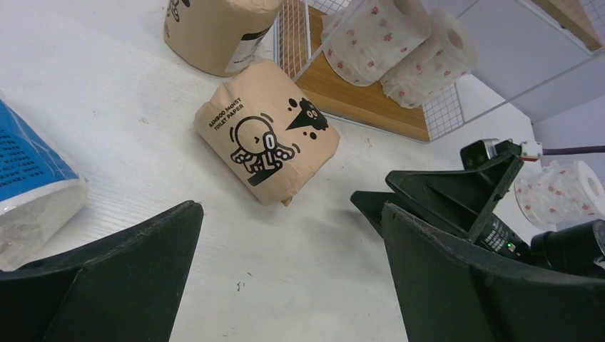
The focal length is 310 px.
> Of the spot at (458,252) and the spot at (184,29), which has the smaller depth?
spot at (458,252)
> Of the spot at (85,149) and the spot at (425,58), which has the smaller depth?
spot at (85,149)
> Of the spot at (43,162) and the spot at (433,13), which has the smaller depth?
spot at (43,162)
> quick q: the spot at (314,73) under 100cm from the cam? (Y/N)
Y
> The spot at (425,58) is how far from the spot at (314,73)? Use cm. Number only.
16.4
